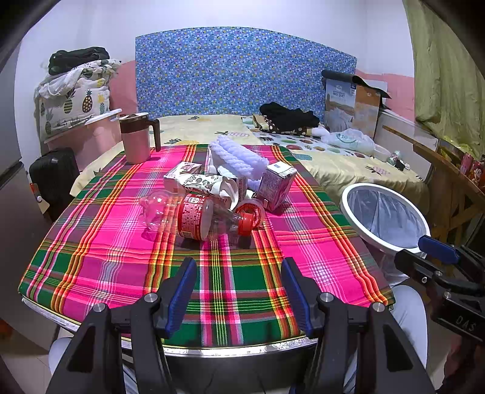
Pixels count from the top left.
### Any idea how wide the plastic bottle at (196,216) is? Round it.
roughly 6 cm

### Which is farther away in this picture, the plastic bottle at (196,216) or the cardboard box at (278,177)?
the cardboard box

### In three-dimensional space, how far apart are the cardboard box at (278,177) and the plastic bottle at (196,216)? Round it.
roughly 14 cm

